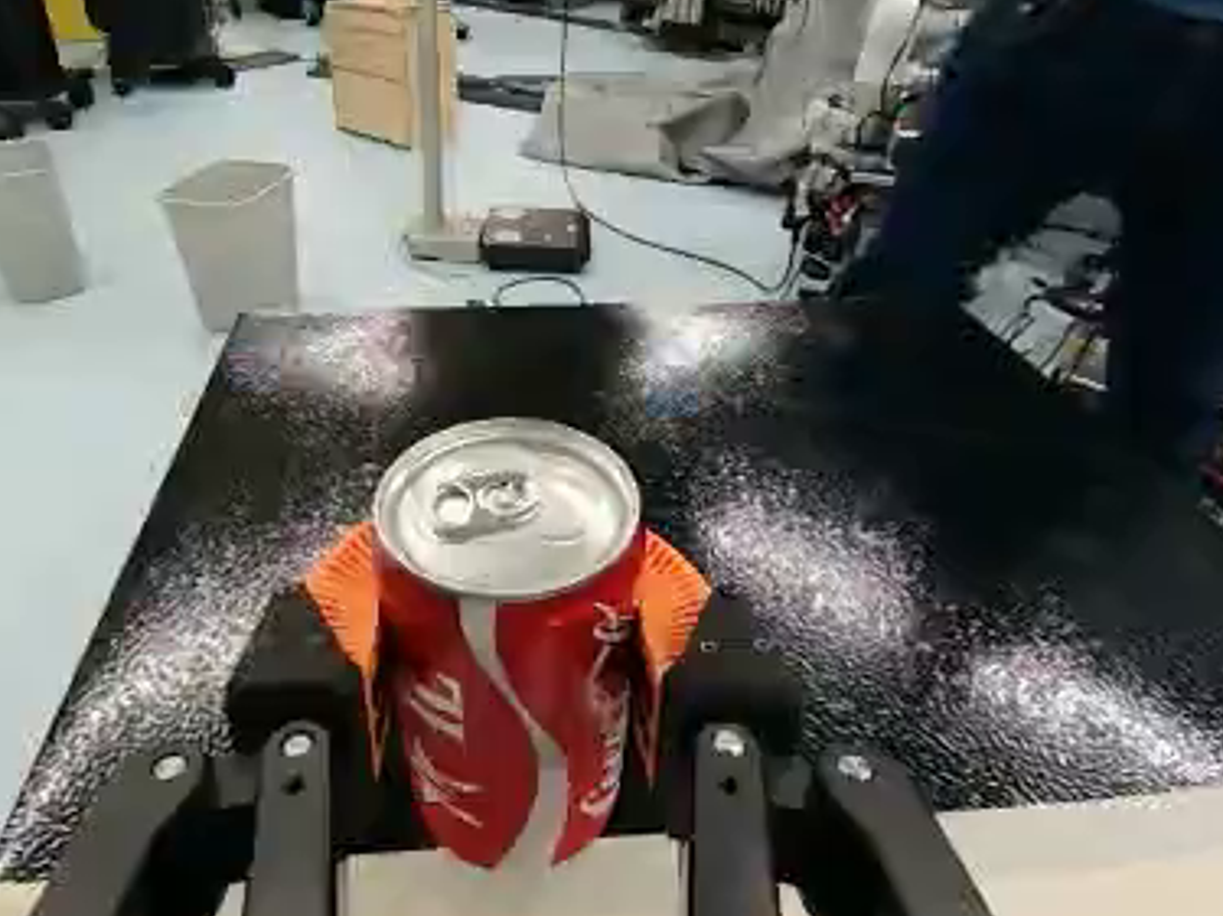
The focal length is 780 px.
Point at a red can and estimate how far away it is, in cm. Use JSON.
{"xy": [507, 519], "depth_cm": 17.7}
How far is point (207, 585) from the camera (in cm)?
32.1
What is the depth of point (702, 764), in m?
0.12
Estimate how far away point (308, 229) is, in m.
2.74
